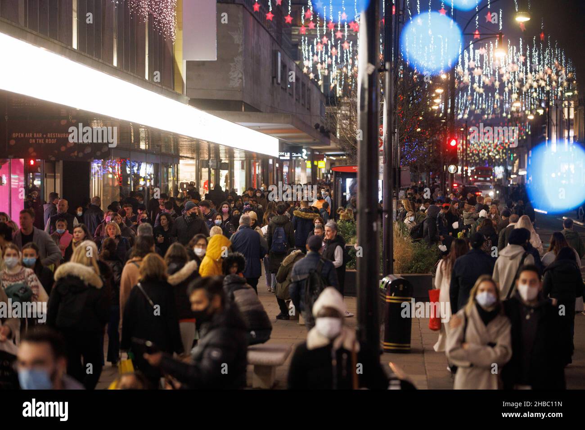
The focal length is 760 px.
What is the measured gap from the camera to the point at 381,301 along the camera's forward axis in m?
11.8

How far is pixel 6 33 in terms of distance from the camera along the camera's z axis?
18.6 metres

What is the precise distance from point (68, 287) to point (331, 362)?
3371 millimetres

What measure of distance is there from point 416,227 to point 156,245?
7.24 meters

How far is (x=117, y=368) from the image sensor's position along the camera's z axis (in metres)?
9.83

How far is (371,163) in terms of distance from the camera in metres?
7.06

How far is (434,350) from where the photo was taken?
11.2 m

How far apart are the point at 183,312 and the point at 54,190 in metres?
17.3

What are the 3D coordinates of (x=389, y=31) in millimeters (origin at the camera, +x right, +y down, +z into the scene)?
(1803, -3397, 14094)

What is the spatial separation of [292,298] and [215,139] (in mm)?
16489

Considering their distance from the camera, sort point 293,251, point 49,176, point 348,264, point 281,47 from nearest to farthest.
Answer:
point 293,251, point 348,264, point 49,176, point 281,47

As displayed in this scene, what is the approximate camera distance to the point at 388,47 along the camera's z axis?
13.7 metres

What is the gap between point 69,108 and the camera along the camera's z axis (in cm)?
1511

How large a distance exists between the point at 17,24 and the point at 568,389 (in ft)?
54.6

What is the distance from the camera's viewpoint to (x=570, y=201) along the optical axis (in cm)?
6397

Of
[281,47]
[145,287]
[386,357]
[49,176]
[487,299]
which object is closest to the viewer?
[487,299]

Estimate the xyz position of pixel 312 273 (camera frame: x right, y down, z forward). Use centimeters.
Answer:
(24, 73, 948)

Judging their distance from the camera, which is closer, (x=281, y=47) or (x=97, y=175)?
(x=97, y=175)

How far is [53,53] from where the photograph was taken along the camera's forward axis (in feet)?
40.1

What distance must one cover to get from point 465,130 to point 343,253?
46.9m

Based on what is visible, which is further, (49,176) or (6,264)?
(49,176)

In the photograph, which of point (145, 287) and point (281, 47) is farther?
point (281, 47)

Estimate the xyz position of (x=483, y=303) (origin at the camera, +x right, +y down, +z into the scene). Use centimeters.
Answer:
(159, 74, 634)
